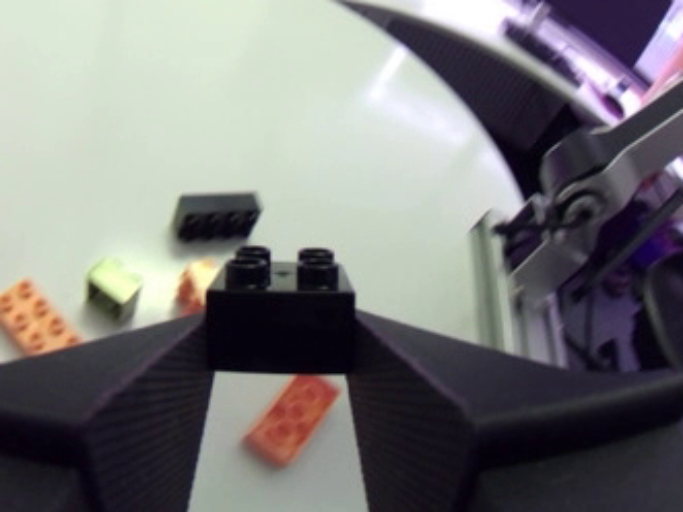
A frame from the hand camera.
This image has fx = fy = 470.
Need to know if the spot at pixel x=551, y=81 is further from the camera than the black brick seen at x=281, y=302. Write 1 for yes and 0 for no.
1
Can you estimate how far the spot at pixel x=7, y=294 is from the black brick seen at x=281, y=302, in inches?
9.0 in
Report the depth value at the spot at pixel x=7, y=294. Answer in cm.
23.1 cm
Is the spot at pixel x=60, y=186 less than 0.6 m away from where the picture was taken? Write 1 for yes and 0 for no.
1
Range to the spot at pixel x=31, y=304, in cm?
23.7 cm
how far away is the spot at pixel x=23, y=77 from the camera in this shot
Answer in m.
0.358 m
